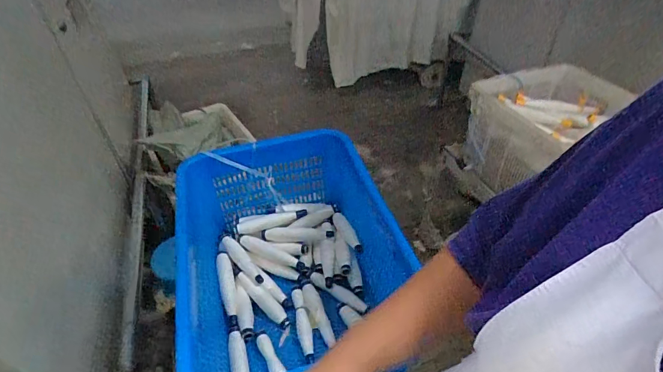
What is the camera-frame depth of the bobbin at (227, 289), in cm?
94.4
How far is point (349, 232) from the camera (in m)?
1.012
